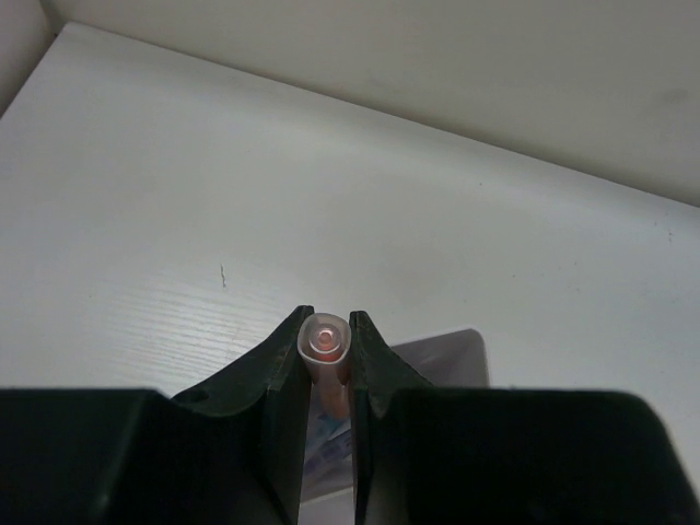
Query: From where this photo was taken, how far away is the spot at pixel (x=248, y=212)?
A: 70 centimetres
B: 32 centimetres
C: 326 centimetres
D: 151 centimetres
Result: B
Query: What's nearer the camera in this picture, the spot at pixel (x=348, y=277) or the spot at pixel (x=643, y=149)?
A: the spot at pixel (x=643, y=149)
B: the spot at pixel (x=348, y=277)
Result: B
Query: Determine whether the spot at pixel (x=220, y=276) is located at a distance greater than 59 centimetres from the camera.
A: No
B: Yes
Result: A
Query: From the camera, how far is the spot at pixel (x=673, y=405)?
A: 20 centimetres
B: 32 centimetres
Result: B
